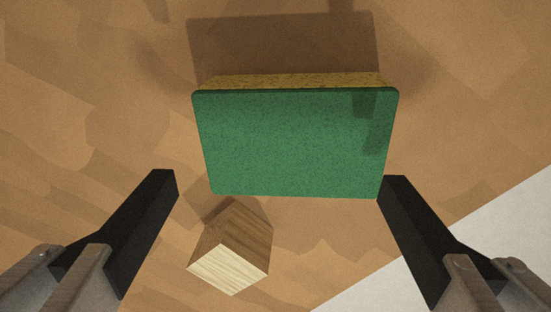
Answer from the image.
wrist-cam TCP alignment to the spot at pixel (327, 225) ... right by 4.5 centimetres, down by 10.3 centimetres
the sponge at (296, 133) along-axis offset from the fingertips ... 3.7 centimetres
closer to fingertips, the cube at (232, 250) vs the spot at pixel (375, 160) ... the spot at pixel (375, 160)
